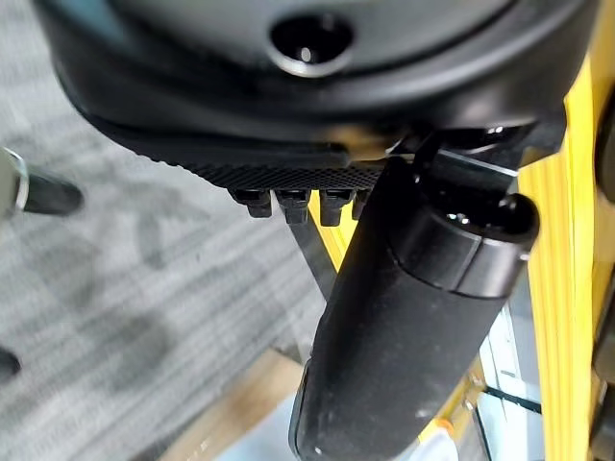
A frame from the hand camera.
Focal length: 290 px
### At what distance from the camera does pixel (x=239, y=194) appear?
5.7 inches

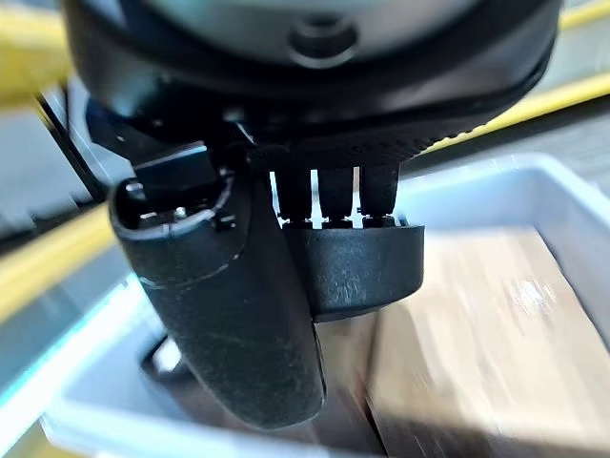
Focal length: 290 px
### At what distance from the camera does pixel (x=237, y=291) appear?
2.7 inches

